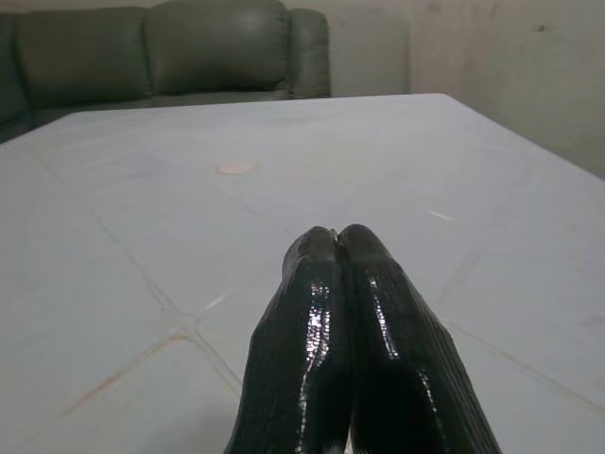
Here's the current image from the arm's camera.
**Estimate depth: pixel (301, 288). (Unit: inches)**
2.6 inches

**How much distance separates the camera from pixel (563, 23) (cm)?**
79.1 centimeters

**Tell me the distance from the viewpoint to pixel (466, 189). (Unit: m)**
0.338 meters

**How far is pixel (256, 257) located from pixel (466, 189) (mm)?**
201 millimeters

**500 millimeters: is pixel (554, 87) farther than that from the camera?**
yes

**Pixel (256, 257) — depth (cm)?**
25.6 centimeters

